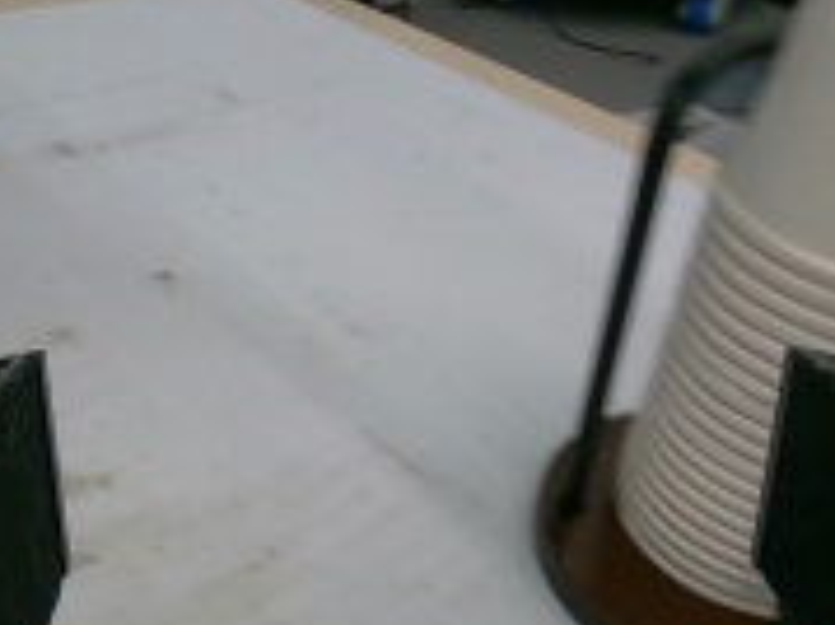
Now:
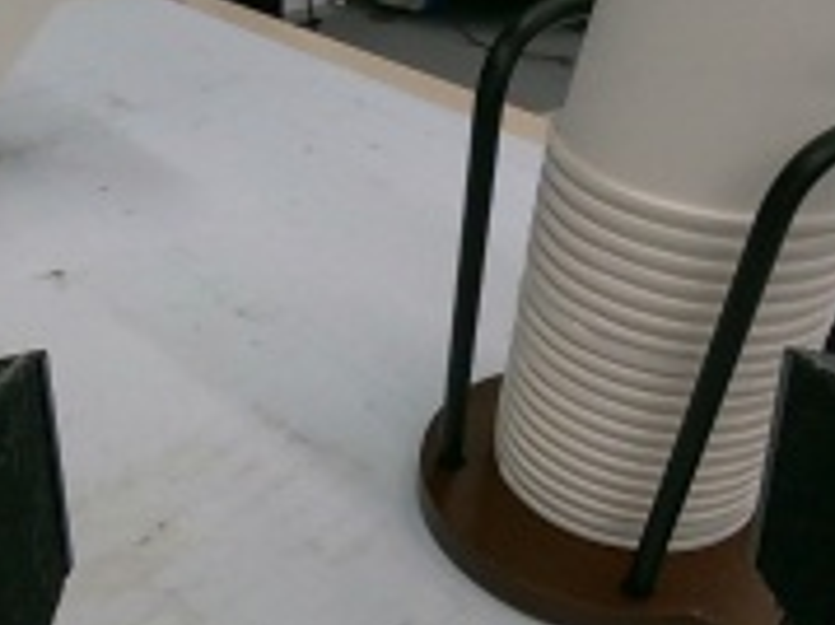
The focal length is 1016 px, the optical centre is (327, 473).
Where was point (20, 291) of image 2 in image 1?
[129, 292]
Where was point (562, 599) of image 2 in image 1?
out of view
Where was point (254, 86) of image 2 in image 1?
[363, 86]
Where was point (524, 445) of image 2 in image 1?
[655, 500]
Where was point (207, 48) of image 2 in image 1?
[316, 44]
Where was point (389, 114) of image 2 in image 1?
[501, 123]
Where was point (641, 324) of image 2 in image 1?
hidden
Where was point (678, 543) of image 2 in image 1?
hidden
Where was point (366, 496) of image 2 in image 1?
[479, 535]
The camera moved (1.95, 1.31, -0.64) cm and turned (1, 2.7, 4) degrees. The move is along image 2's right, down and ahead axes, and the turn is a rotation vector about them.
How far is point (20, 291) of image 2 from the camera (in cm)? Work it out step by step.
Same point in image 1: (129, 292)
Lens distortion: small
Without the rotation = (129, 292) rotated by (-1, -2.7, -4) degrees = (68, 324)
Shift in x = 68 − 20 = 48 px
Pixels from centre = 68 − 327 = -259 px
Depth = (focal length × move right − pixels from centre × move ahead) / shift = (1016 × 1.95 − (-259) × (-0.64)) / 48 = (1981.2 − 165.76) / 48 = 1815.44 / 48 = 37.8 cm
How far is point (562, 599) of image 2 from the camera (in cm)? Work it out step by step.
Same point in image 1: out of view, so can't triangulate
Depth ≈ 25.1 cm
